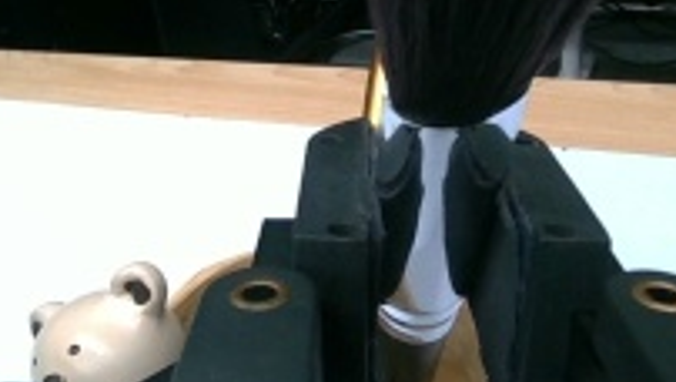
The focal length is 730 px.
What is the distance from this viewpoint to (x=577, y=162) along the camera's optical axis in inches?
12.18

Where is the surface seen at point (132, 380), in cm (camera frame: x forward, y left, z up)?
(12.0, 3.3, -3.1)

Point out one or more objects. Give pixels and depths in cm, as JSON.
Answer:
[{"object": "small cream bear", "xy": [95, 336], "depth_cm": 11.9}]

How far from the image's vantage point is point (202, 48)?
62.11 inches

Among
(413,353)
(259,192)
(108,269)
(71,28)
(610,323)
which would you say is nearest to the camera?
(610,323)

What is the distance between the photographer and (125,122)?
1.332 feet

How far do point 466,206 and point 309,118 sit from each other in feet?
1.007

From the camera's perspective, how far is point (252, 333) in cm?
6.7

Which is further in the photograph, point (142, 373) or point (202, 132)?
point (202, 132)

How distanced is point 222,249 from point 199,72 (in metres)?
0.221

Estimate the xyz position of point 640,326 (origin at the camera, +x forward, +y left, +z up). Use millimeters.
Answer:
(66, -28, -12)

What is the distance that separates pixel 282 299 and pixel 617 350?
1.26 inches

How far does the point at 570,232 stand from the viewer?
0.252 feet

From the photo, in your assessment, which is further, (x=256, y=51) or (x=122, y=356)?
(x=256, y=51)

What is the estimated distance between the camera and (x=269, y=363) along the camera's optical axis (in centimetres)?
6.3

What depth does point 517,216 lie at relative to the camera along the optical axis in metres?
0.082

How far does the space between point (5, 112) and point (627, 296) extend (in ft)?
1.443

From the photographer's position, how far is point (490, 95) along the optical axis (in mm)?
81
